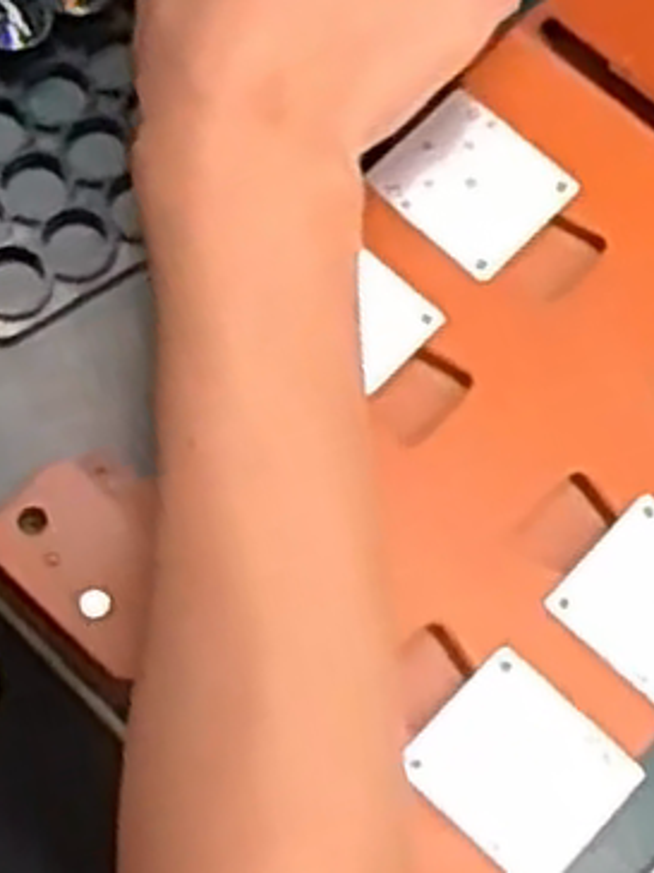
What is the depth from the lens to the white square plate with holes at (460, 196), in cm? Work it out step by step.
Edges: (416, 125), (531, 239)
Physical size across the line of sight ≈ 4.8 cm
Size in pixels = √((531 − 416)² + (239 − 125)²) = 162 px
Focal length ≈ 1650 px
Depth = focal length × physical size ÷ size in pixels = 1650 × 4.8 ÷ 162 = 48.9 cm
